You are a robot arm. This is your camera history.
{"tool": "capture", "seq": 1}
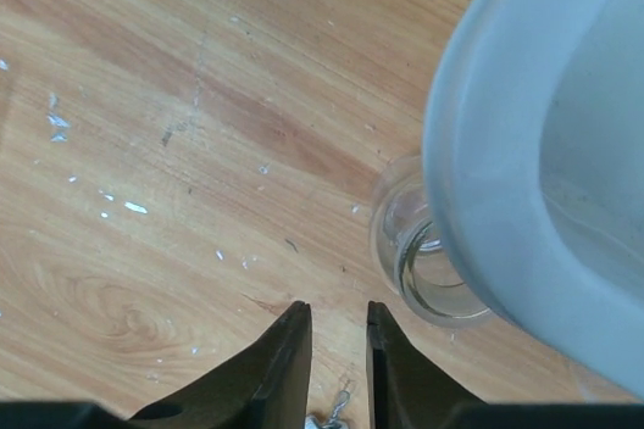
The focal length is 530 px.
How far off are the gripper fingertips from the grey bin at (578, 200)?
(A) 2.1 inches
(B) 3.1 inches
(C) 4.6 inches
C
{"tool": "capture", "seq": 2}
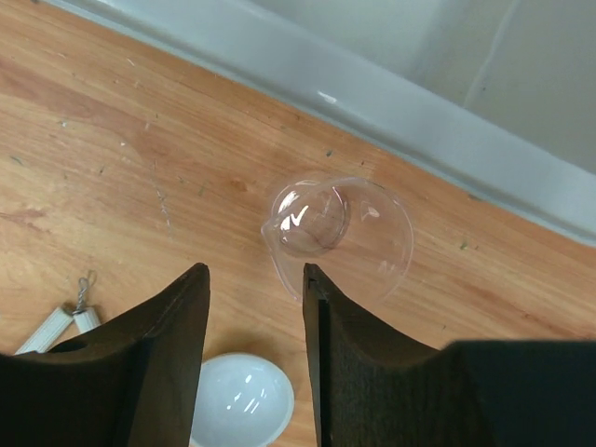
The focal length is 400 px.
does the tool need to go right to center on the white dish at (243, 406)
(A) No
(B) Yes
A
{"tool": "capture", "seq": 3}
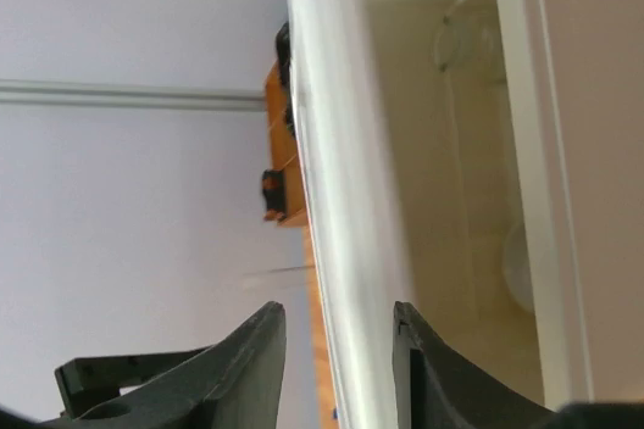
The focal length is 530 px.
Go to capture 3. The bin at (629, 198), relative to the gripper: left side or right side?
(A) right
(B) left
A
